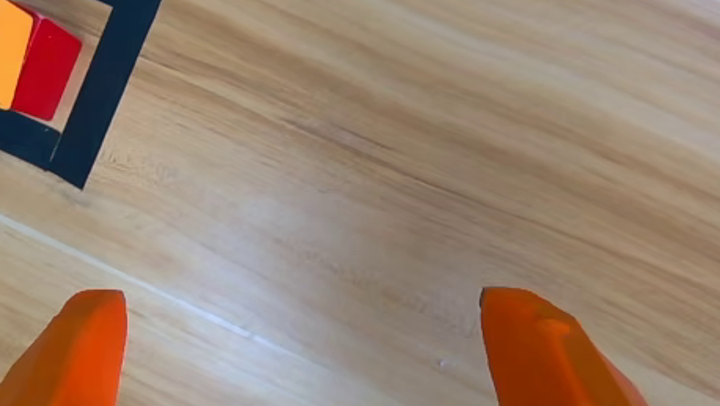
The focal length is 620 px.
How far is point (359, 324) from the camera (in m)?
0.285
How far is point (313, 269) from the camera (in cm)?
28.5
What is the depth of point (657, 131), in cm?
26.3
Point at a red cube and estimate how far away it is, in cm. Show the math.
Location: (54, 49)
Edge pixels: (40, 117), (54, 22)
Apparent size = √((54 − 40)² + (117 − 22)²) = 96 px
True size ≈ 4.3 cm
Depth = focal length × true size ÷ apparent size = 620 × 4.3 ÷ 96 = 27.8 cm
